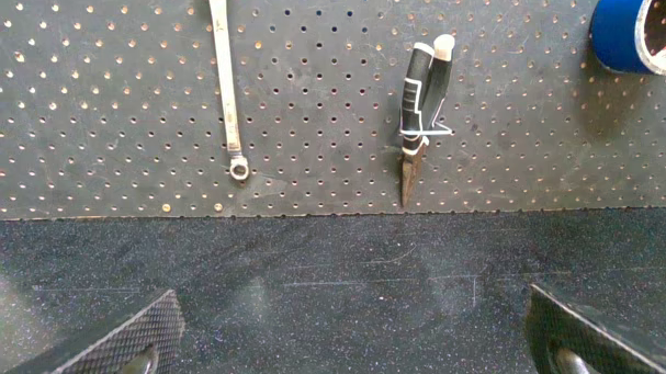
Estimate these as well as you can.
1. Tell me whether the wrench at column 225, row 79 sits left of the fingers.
yes
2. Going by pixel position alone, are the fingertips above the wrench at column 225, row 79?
no
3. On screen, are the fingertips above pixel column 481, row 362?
yes
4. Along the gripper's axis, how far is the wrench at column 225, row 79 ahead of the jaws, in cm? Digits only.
23.7
